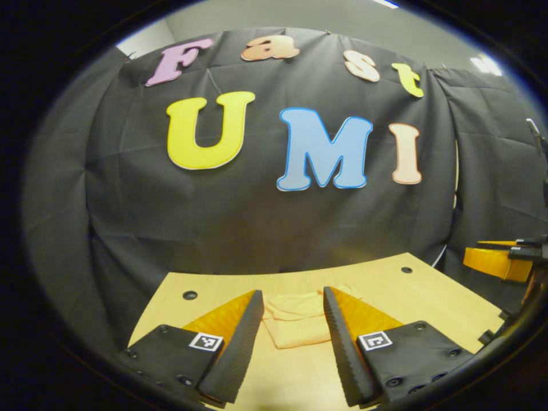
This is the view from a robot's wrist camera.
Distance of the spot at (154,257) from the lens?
660 millimetres

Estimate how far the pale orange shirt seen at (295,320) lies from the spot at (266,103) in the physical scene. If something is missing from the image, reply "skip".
821 millimetres

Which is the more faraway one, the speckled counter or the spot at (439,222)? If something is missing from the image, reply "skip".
skip

